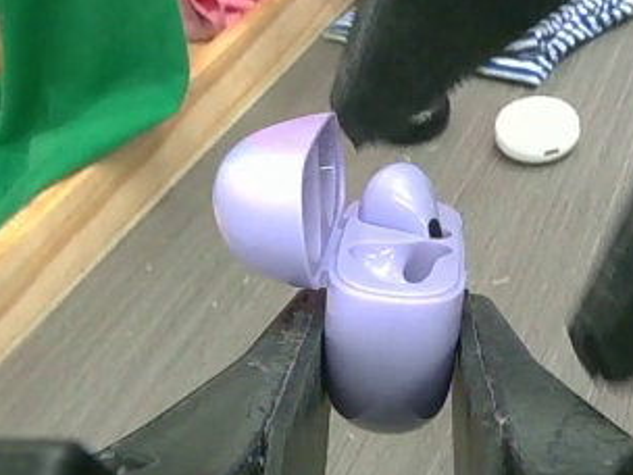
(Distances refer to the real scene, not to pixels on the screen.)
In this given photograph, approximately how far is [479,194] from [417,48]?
0.32 metres

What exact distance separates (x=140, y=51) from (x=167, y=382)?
191 millimetres

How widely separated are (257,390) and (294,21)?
1.778ft

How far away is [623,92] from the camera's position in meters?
0.50

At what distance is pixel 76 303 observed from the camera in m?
0.47

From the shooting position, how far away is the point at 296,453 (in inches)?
3.79

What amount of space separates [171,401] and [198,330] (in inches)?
1.75

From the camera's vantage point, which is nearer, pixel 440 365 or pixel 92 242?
pixel 440 365

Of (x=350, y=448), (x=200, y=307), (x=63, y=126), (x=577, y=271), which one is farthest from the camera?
(x=63, y=126)

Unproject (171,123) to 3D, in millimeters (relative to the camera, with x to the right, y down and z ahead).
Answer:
(-89, -71, 518)

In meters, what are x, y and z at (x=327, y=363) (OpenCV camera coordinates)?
(0.002, 0.018, 0.121)

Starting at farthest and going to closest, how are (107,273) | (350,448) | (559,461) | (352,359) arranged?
(107,273)
(350,448)
(352,359)
(559,461)

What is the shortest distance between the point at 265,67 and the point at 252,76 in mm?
15

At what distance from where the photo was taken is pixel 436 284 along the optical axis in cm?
11.6

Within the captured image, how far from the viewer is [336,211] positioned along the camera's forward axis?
0.14 m

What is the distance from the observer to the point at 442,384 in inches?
4.75

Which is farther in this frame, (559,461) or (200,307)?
(200,307)

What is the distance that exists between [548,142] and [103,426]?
0.28 metres

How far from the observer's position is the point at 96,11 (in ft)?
1.52

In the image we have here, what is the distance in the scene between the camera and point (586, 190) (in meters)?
0.44

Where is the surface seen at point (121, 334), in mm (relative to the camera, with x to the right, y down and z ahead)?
(-100, 50, 438)

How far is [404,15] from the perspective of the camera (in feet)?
0.47

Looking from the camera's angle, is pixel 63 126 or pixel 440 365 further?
pixel 63 126
